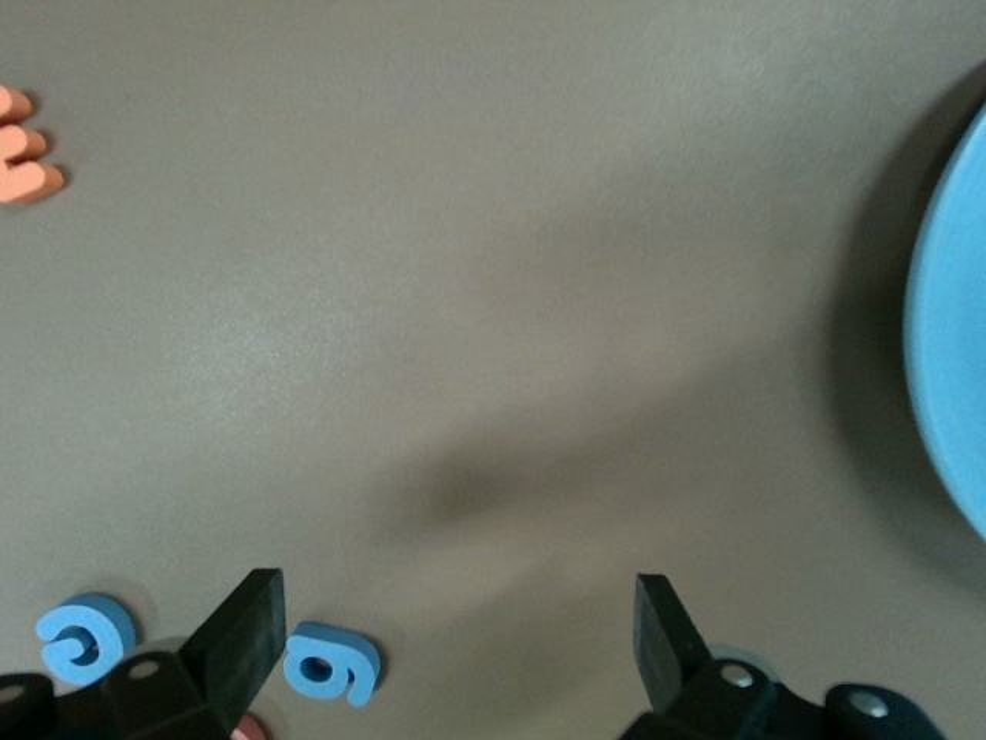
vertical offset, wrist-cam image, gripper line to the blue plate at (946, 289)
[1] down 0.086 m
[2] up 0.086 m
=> 2
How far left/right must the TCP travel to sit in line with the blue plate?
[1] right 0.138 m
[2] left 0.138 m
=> 1
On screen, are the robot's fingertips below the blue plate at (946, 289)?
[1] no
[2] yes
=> 2
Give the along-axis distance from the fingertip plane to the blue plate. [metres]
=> 0.012 m.
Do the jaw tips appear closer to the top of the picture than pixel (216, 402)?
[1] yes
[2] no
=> 2
